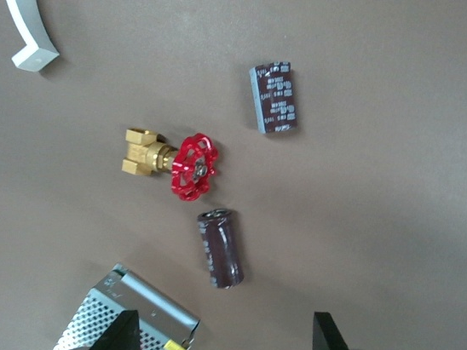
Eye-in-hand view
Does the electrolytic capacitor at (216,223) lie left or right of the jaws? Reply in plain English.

Left for the electrolytic capacitor at (216,223).

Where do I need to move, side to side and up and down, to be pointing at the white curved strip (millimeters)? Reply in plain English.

Shift it 147 millimetres left and 174 millimetres up.

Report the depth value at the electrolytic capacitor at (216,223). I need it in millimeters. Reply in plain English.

The camera is 263 millimetres from the electrolytic capacitor at (216,223).

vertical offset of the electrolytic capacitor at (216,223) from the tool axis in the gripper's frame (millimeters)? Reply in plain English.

The up/down offset of the electrolytic capacitor at (216,223) from the tool axis, in the gripper's own frame, is 41 millimetres up.

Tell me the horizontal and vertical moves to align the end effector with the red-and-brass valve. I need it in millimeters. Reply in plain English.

Approximately 30 millimetres left and 87 millimetres up.

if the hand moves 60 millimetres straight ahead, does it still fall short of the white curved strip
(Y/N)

Y

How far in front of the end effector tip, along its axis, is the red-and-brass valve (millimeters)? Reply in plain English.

Approximately 79 millimetres.

